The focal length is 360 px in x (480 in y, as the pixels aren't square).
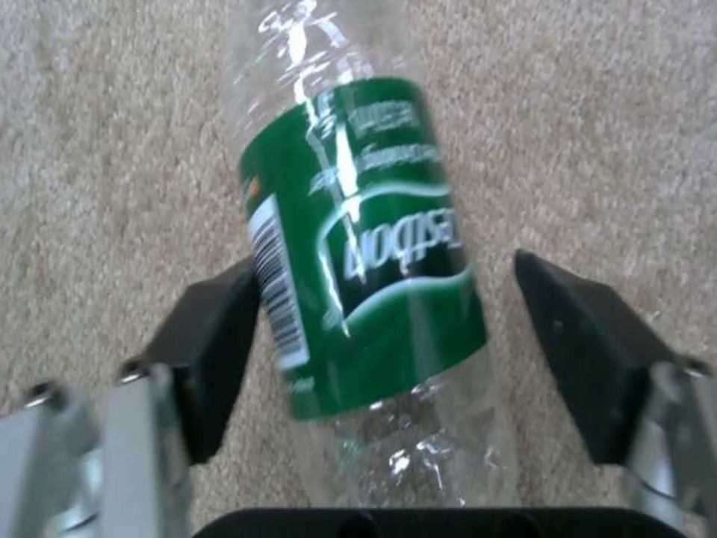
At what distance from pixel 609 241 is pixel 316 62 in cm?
12.1

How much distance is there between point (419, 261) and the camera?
0.316ft

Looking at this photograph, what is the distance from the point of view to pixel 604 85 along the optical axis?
0.147 m

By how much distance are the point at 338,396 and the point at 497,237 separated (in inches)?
3.40

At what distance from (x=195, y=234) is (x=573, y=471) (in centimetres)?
16.8

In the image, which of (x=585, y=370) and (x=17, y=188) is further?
(x=17, y=188)

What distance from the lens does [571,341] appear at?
102mm

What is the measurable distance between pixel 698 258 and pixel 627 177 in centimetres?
3.4

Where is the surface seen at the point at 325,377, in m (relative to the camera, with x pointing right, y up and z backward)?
(-0.010, -0.021, -0.097)

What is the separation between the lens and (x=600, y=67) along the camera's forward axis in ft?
0.486

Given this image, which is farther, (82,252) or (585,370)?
(82,252)

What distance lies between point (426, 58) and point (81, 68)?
16.0 cm

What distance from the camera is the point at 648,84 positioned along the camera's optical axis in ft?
0.478

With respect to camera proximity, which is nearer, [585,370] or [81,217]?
[585,370]

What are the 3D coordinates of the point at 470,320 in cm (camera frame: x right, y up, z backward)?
(3.0, -1.1, -10.3)

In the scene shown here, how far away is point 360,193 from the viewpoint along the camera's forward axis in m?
0.096

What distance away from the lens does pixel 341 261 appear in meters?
0.095

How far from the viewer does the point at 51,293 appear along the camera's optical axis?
162 millimetres

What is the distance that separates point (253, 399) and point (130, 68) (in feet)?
0.418

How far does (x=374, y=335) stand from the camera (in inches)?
3.68

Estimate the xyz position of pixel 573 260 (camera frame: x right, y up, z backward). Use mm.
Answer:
(82, 3, -143)
